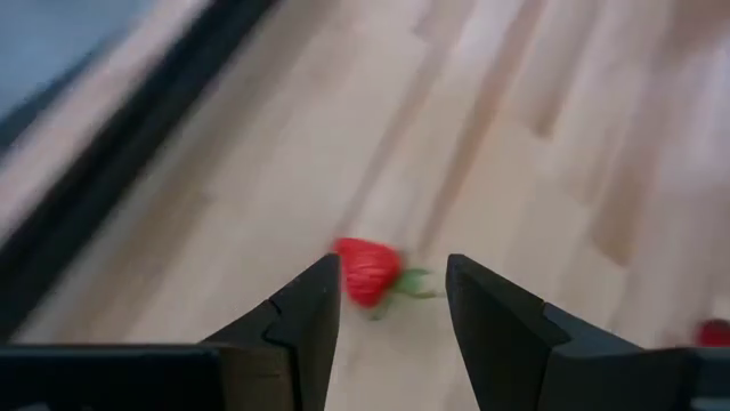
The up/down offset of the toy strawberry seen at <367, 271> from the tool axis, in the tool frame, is 3cm down.
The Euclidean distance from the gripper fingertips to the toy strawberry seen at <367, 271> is 7cm.
